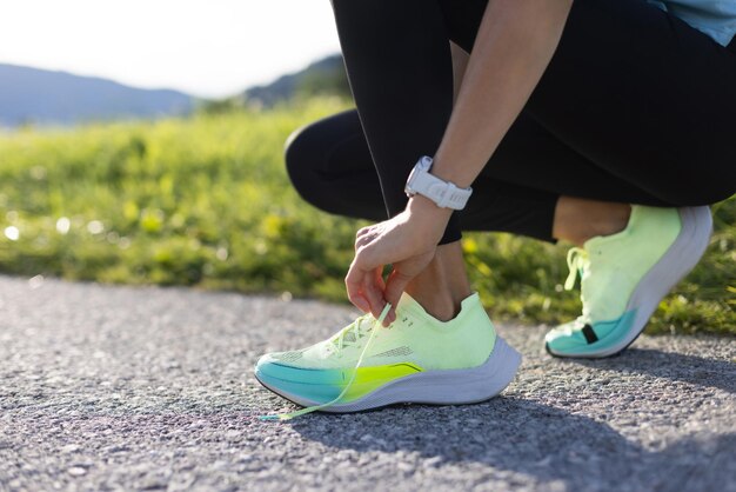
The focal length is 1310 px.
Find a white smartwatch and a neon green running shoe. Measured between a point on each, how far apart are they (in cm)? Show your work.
White smartwatch: at (435, 187), depth ~ 127.5 cm
Neon green running shoe: at (396, 361), depth ~ 139.4 cm
Offset in the image plane ~ 18.3 cm
Depth offset = 139.4 - 127.5 = 11.9 cm
Straight-line distance = sqrt(offset in the image plane**2 + depth offset**2) = sqrt(18.3**2 + 11.9**2) = 21.8 cm
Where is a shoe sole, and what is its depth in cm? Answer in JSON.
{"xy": [434, 384], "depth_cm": 139.9}
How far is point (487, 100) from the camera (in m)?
1.262
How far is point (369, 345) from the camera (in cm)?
140.1
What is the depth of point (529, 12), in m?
1.241
